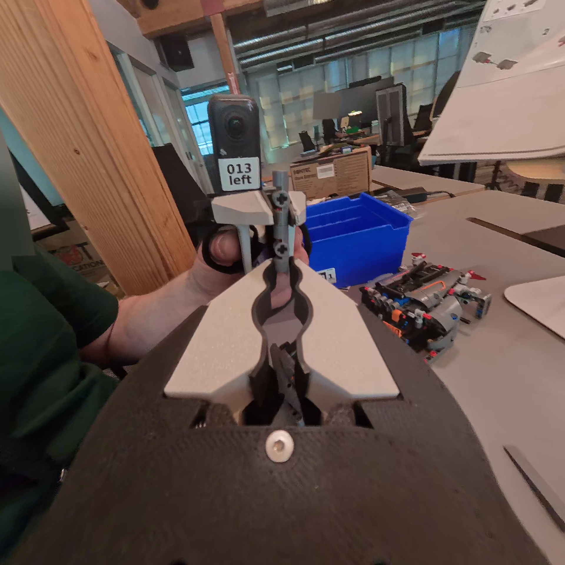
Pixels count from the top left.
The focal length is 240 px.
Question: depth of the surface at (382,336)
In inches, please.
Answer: Approx. 3.2 in.

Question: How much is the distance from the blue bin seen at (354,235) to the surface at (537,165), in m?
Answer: Approx. 0.194 m.

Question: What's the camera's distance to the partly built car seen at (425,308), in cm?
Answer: Approx. 26.5 cm.

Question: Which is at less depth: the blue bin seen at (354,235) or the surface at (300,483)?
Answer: The surface at (300,483).

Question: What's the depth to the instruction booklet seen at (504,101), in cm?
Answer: Approx. 27.1 cm.

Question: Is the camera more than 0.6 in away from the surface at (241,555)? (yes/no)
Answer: Yes.

